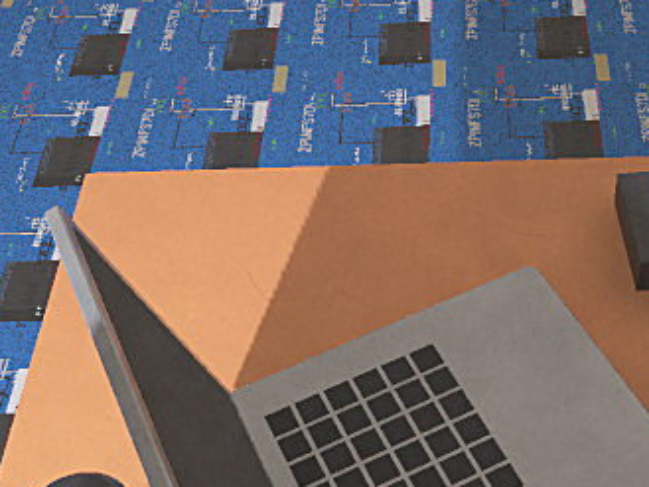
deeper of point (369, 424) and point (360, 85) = point (360, 85)
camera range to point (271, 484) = 63.7 cm
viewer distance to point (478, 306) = 71.5 cm
